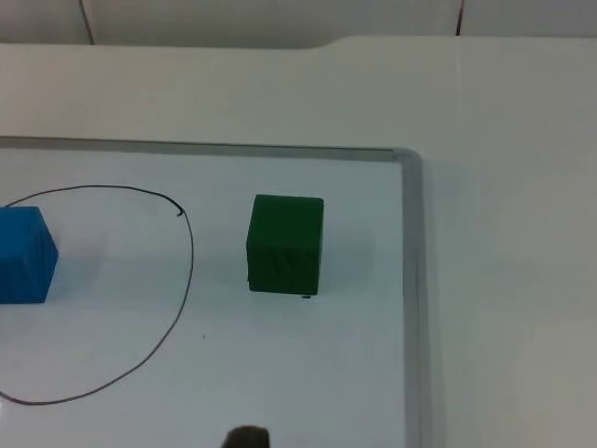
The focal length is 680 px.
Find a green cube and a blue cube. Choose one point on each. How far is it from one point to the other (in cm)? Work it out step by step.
Green cube: pixel (284, 240), depth: about 45.1 cm
Blue cube: pixel (2, 255), depth: about 44.5 cm
Offset across the image: about 18.2 cm
Depth offset = 45.1 - 44.5 = 0.6 cm
Total distance = sqrt(offset across the image^2 + depth offset^2) = sqrt(18.2^2 + 0.6^2) = 18.2 cm
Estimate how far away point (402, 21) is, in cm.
71.6
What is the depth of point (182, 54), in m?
0.704
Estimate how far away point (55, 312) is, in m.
0.480
